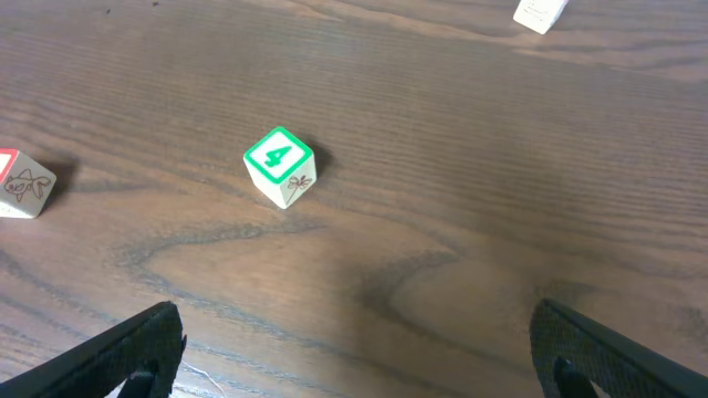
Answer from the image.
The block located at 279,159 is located 4.9 inches from the end effector's fingertips.
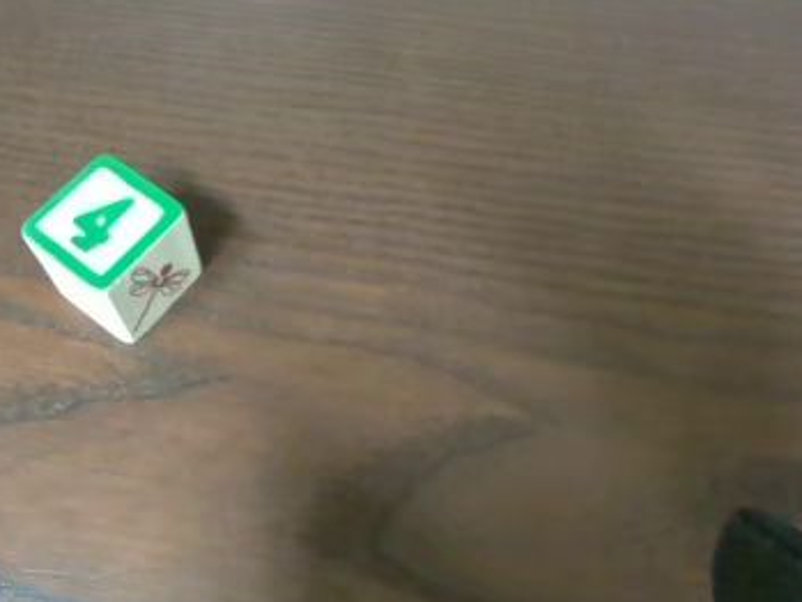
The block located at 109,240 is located 4.3 inches from the end effector's fingertips.
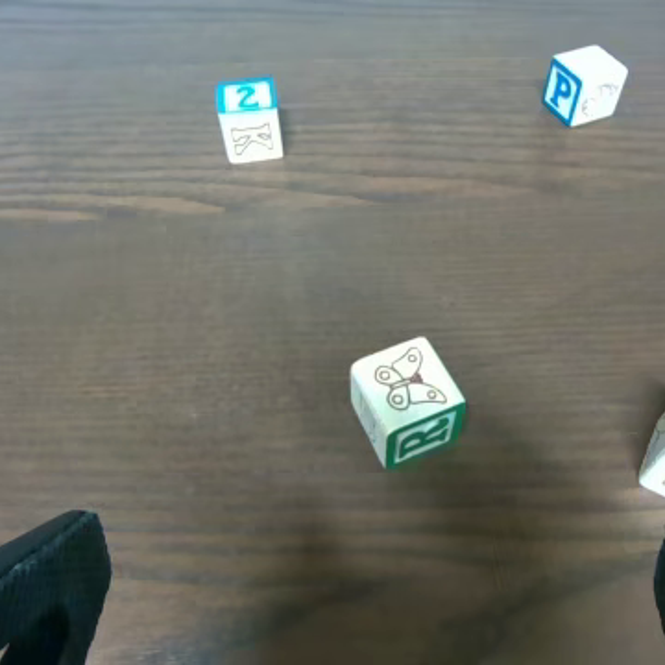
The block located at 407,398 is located 4.2 inches from the end effector's fingertips.
